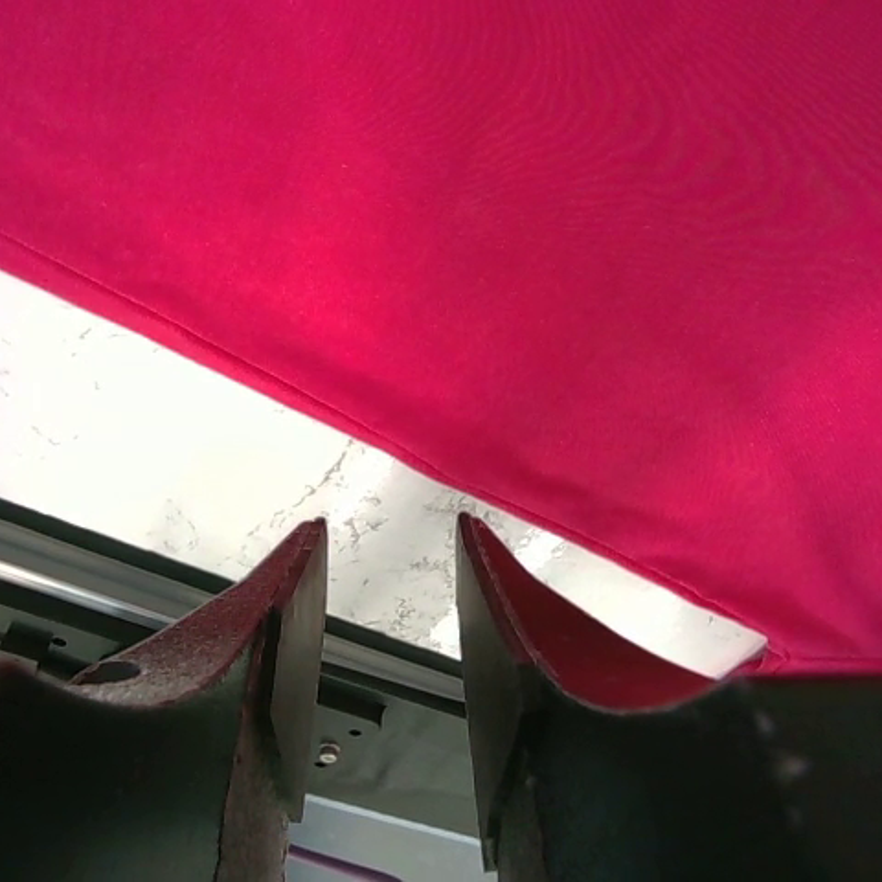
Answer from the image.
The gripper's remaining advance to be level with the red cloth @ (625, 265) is 3 inches.
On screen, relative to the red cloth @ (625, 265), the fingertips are lower.
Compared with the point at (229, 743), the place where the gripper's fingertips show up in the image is higher.
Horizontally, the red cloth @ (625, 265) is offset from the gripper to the right.
